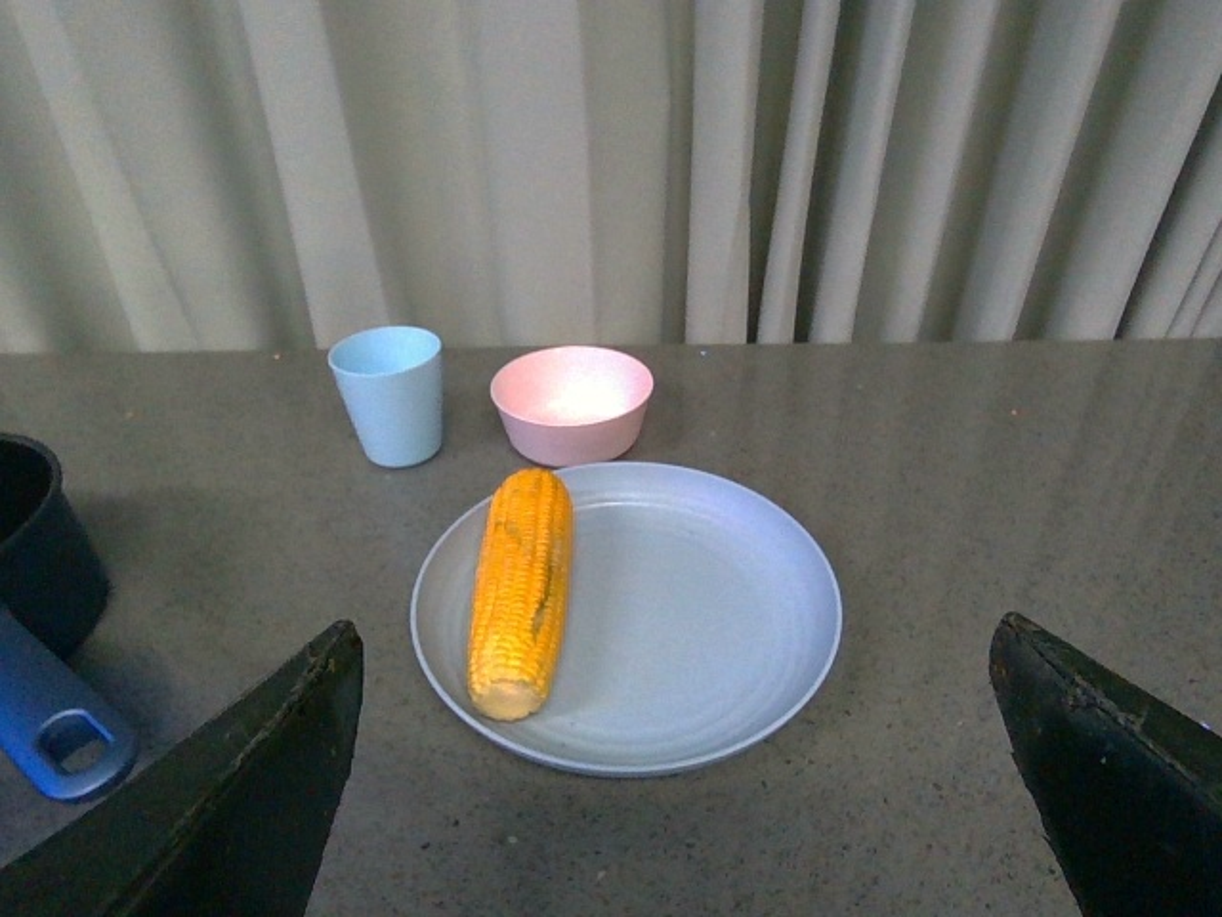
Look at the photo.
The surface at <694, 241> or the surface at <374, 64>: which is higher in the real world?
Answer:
The surface at <374, 64> is higher.
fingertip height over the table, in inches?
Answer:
I'd estimate 9.1in.
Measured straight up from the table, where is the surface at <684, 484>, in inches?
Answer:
It's 1.0in up.
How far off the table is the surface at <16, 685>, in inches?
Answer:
Its height is 3.6in.
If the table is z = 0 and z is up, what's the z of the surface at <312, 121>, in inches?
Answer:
It's 8.0in up.
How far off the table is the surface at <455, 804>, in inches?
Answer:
It's 0.0in up.
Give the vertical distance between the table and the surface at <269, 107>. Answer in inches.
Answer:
Its height is 8.4in.
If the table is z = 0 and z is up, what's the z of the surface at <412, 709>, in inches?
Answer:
Its height is 0.0in.
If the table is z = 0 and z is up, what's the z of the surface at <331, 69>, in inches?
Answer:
Its height is 9.4in.
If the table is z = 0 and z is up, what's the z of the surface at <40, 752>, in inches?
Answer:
Its height is 3.4in.
